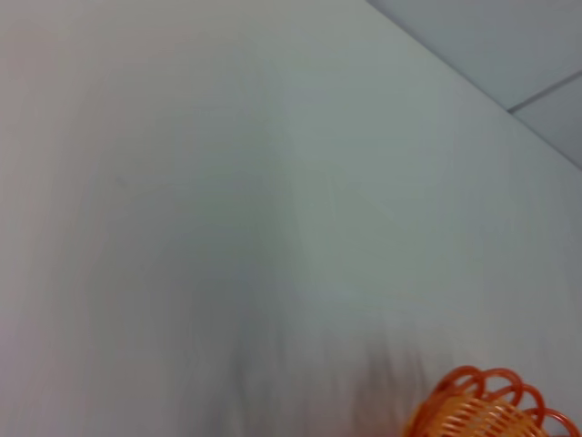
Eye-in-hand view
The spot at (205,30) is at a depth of 0.258 m.
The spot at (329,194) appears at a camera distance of 0.274 m.
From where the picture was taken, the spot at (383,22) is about 0.400 m away.
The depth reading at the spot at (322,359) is 0.227 m.
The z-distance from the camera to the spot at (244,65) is 0.268 m.
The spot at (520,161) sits 0.488 m from the camera.
